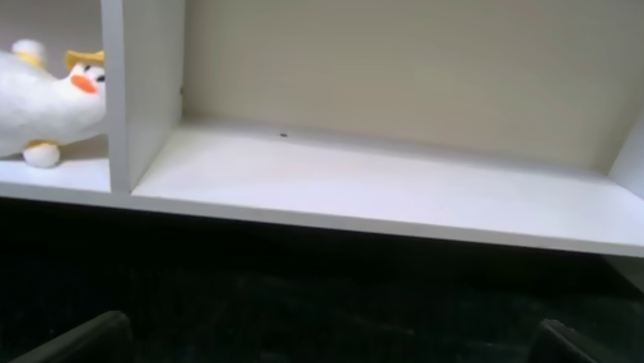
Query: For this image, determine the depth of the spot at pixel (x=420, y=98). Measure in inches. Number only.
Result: 19.1
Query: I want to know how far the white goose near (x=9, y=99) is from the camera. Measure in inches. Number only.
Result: 11.1
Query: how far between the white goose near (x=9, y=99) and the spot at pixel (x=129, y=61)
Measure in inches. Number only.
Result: 3.6
